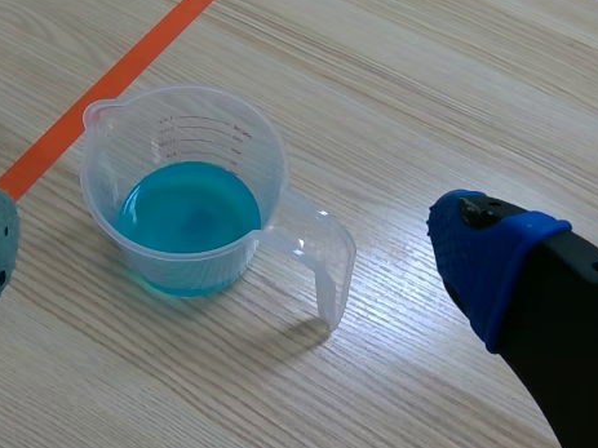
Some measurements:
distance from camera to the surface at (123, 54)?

0.359 metres

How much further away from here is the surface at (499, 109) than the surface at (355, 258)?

0.077 metres

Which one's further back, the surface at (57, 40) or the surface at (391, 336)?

the surface at (57, 40)

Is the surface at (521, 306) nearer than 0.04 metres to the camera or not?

no

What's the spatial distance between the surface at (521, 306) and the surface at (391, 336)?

0.219 metres

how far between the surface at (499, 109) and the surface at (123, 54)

0.289 metres

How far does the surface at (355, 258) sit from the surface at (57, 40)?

0.267 metres

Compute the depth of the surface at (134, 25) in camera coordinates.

0.374 metres

